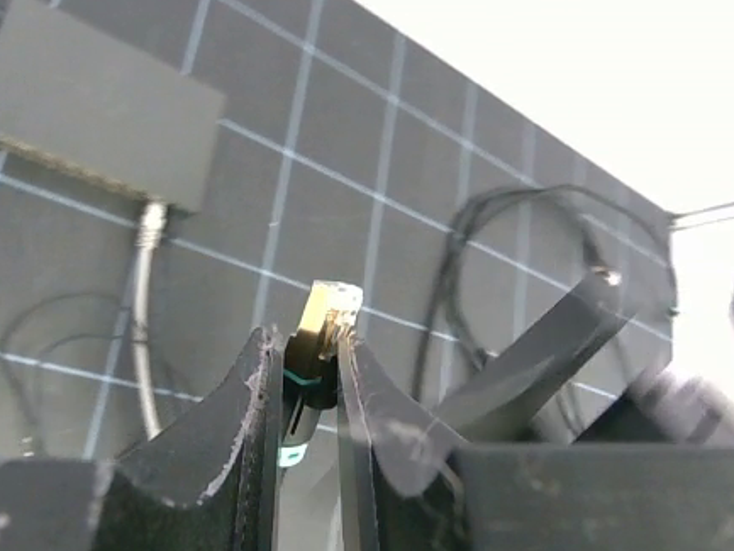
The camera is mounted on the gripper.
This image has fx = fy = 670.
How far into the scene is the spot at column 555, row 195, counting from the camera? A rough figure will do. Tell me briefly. It's 82 centimetres away.
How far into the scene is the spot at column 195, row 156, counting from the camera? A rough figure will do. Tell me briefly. Approximately 47 centimetres.
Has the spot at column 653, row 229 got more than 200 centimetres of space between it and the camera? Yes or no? No.
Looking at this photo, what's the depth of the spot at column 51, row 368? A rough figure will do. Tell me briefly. The camera is 41 centimetres from the spot at column 51, row 368.
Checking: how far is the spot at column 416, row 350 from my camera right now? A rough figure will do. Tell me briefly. Looks like 62 centimetres.
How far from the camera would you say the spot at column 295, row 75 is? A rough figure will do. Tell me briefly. The depth is 58 centimetres.
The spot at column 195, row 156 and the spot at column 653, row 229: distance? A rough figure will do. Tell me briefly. Straight line: 73 centimetres.
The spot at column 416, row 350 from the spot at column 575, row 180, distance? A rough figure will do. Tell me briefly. Straight line: 37 centimetres.
